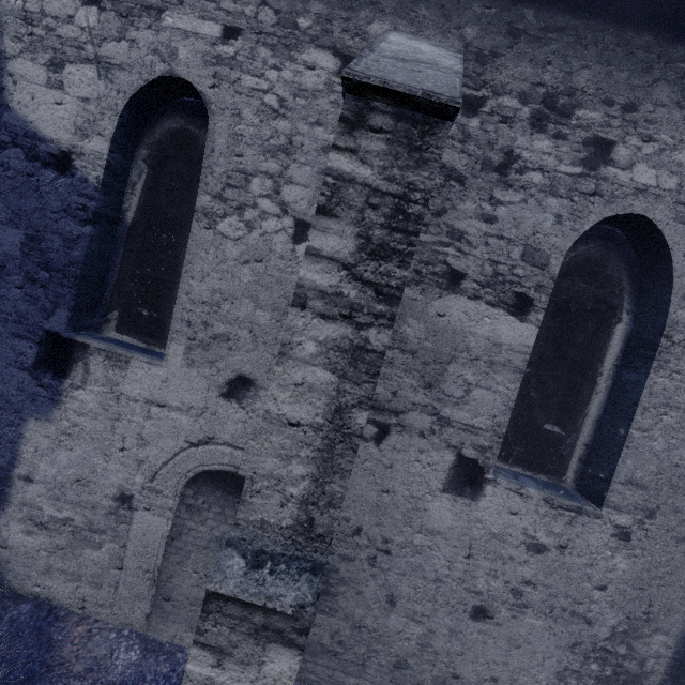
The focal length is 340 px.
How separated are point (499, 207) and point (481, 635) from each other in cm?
413

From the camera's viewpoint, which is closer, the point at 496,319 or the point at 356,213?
the point at 356,213

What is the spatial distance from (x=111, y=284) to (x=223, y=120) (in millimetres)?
2032

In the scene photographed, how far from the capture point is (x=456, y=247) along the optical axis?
314cm

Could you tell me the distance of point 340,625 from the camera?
3.45m

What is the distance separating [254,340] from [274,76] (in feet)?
7.93

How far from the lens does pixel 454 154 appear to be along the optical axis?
10.1ft

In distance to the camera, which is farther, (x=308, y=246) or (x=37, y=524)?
(x=37, y=524)

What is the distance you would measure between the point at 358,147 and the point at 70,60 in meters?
3.24

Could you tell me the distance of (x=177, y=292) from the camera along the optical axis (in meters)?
3.63

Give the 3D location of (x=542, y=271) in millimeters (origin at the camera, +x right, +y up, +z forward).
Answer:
(1818, 648, 3119)

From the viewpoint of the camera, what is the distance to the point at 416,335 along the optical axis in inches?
126

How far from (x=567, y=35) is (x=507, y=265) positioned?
79.4 inches

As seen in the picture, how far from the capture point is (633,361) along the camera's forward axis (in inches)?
132

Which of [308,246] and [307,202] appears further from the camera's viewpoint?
[307,202]

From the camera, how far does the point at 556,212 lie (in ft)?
10.1

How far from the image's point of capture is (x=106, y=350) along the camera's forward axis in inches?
132

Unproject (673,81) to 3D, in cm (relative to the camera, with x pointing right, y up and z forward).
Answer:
(286, 225, 296)

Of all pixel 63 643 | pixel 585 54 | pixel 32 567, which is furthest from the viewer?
pixel 32 567

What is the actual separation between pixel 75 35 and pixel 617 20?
483 centimetres

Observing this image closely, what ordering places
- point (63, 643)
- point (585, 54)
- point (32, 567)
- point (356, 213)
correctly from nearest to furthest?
point (356, 213)
point (585, 54)
point (63, 643)
point (32, 567)

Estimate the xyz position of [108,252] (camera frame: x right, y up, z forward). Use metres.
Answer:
(-2.45, 0.95, 3.59)

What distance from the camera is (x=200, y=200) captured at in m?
3.22
